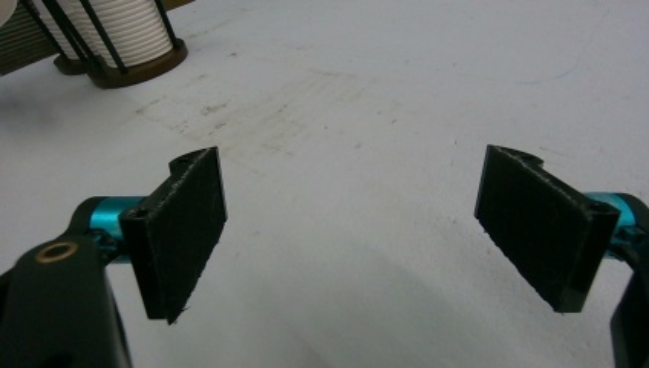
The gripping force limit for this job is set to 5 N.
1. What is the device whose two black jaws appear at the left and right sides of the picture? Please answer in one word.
Gripper
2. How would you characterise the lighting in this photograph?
The lighting is soft and somewhat dim.
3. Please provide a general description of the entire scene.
Two black gripper fingers with teal fittings extend into view from the left and right sides, with nothing held between them. Beneath them is a pale, whitish surface bearing scattered marks and smudges. In the upper left corner stands a white ribbed object with dark vertical bars and a brown base.
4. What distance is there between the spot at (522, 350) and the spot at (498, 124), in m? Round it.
Approx. 0.13 m.
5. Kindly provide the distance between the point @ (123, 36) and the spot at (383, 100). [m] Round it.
Approx. 0.27 m.
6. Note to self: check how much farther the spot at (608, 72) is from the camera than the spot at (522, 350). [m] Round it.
Approx. 0.10 m.
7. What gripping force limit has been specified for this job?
The specified gripping force limit is 5 N.
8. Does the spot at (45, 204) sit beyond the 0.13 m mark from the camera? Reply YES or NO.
YES.
